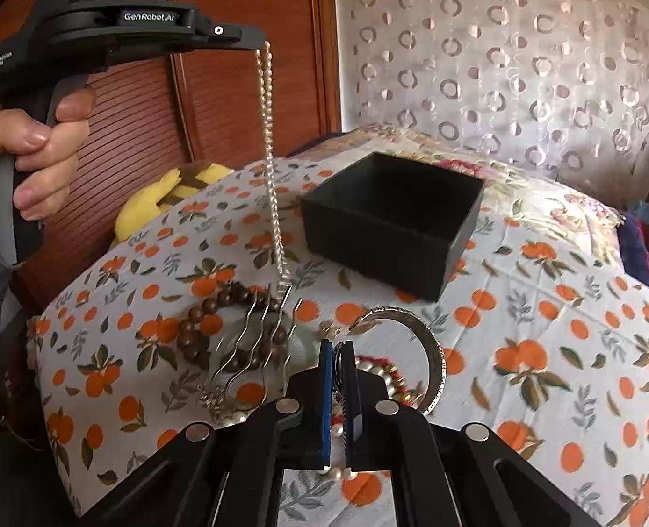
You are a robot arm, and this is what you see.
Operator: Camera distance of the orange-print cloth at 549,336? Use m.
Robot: 0.167 m
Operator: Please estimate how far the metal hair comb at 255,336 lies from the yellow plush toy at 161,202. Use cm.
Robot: 51.7 cm
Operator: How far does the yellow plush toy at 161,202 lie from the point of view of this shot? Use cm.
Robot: 56.3 cm
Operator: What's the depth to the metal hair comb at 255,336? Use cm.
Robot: 20.2 cm
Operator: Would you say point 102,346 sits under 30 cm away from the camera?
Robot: Yes
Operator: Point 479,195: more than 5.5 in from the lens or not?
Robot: Yes
